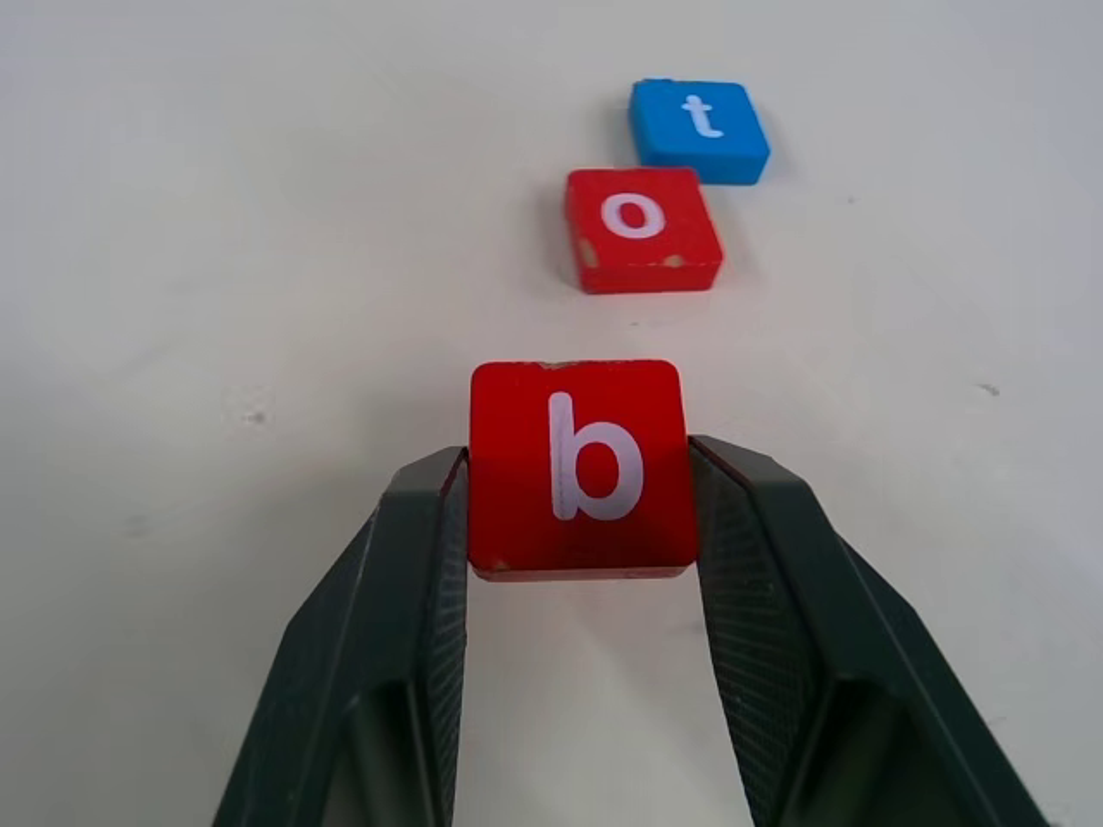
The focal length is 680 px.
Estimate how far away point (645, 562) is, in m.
0.093
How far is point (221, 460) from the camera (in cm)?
12.5
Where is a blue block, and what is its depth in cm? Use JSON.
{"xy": [698, 124], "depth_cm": 17.2}
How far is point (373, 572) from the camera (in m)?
0.067
